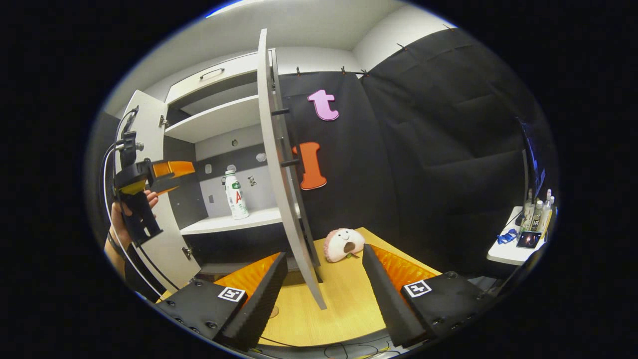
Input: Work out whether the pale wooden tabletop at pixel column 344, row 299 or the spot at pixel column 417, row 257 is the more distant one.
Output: the spot at pixel column 417, row 257
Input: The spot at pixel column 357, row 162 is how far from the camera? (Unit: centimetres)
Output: 102.4 centimetres
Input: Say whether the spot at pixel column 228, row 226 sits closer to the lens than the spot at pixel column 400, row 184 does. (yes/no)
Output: yes
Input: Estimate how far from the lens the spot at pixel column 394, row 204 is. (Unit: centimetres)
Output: 103.7 centimetres
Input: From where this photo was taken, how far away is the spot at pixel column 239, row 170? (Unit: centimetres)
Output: 76.6 centimetres
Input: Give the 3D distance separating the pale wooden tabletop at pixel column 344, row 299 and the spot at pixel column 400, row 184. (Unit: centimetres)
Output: 84.7 centimetres
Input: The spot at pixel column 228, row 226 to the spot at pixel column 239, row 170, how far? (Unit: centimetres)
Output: 39.0 centimetres
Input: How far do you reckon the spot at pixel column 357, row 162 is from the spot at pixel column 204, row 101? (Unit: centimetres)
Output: 99.4 centimetres
